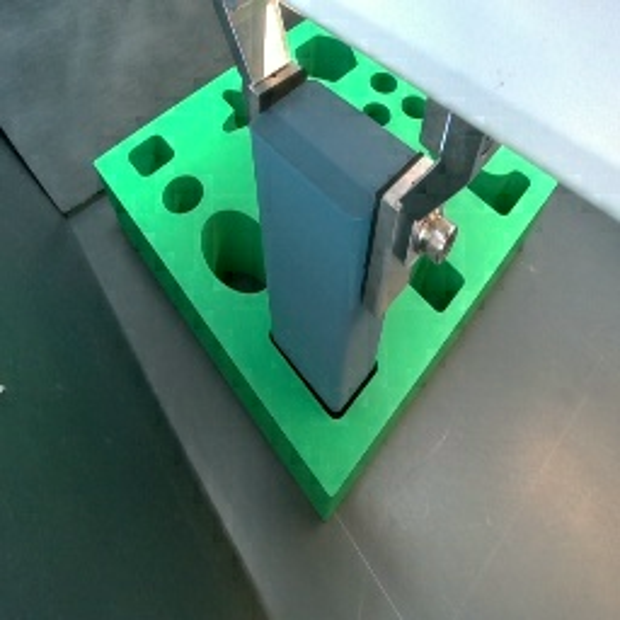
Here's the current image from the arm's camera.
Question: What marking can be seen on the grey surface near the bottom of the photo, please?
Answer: A thin, light scratch-like line

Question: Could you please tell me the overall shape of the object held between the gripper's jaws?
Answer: It is a tall rectangular block.

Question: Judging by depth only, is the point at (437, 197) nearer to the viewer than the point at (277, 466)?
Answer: Yes.

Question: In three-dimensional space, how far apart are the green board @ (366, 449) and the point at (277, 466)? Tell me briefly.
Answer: Looks like 2.6 inches.

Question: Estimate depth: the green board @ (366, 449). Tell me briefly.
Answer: About 7.1 inches.

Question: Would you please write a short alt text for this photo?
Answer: A robot gripper holds a blue-grey block at a matching hole in a green board with many cut-outs.

